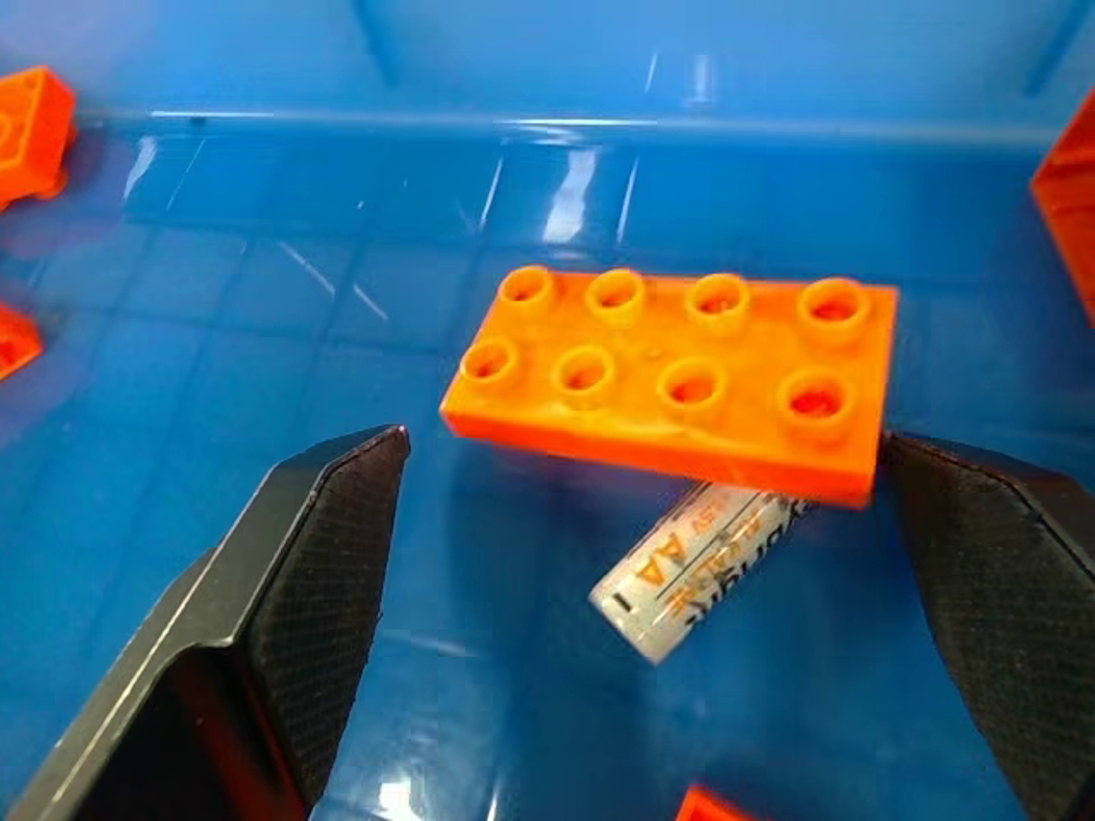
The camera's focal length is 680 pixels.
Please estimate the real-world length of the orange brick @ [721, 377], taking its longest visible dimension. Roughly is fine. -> approx. 2 inches
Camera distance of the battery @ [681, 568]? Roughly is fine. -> approx. 4 inches
